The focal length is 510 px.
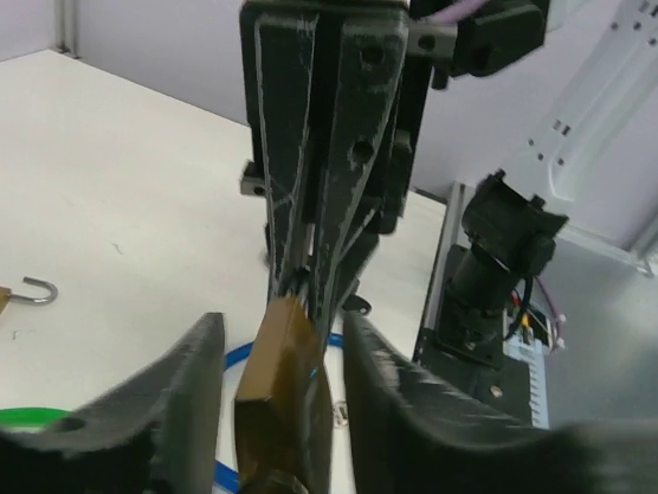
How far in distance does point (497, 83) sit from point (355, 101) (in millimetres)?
644

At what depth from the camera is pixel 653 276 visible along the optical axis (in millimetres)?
776

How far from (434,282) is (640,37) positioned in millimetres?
298

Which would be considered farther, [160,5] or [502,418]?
[160,5]

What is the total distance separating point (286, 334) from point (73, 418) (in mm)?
61

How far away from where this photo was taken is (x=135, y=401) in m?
0.081

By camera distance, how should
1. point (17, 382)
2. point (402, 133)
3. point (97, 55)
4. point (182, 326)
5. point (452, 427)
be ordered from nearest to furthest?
point (452, 427) < point (402, 133) < point (17, 382) < point (182, 326) < point (97, 55)

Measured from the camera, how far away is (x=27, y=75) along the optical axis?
0.734 m

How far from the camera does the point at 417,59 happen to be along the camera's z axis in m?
0.199

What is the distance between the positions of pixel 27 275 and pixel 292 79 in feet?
1.209

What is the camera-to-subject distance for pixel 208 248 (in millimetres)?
537

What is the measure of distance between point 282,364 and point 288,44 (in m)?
0.112

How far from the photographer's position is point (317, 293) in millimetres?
186

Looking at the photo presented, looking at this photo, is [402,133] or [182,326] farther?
[182,326]

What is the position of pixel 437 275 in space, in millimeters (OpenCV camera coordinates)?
(126, 34, 613)

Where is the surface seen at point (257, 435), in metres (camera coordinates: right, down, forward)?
(-0.015, 0.040, 0.108)

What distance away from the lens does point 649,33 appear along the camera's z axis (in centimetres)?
42.6

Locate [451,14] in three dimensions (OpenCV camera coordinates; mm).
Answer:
(59, -112, 253)

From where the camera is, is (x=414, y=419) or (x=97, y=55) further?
(x=97, y=55)

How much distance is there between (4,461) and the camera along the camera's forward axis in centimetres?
3.6

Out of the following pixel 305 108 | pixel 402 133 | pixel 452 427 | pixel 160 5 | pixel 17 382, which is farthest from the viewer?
pixel 160 5

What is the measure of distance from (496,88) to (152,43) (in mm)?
567

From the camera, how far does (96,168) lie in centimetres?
59.2
